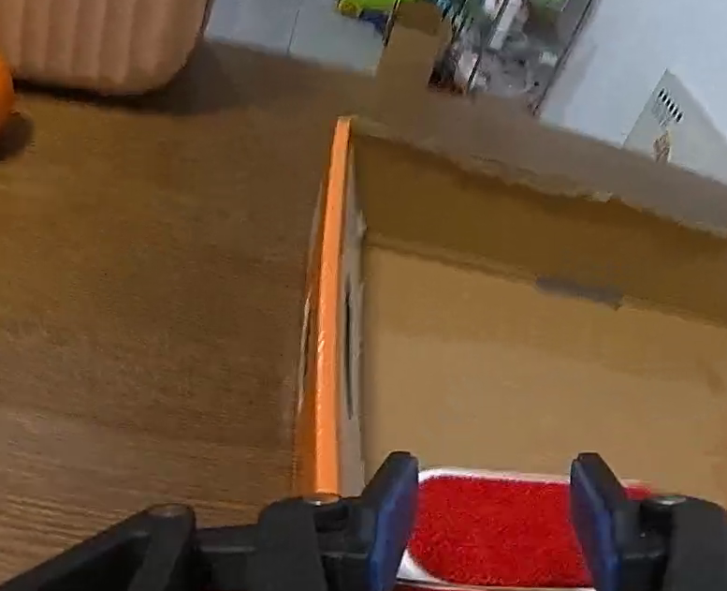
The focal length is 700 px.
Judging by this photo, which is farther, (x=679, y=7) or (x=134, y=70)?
(x=679, y=7)

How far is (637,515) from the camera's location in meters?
0.103

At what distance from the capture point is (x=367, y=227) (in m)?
0.369

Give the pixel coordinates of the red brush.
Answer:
(502, 538)

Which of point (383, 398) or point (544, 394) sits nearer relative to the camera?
point (383, 398)

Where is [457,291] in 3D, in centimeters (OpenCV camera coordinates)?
(4.9, -0.2, 36.9)

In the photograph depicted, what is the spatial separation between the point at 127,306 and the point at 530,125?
379mm

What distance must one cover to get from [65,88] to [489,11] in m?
1.838

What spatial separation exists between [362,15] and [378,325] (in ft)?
8.273

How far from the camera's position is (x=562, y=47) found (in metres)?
1.959

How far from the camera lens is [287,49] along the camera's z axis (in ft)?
7.451

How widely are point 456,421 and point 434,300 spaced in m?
0.075

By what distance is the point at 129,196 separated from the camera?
14.02 inches

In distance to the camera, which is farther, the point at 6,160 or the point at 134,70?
the point at 134,70

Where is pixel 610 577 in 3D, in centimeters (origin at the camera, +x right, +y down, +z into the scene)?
(3.6, 4.3, 9.4)

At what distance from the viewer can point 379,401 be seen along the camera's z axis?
11.93 inches

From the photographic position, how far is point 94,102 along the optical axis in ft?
1.339

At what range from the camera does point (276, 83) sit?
486 millimetres
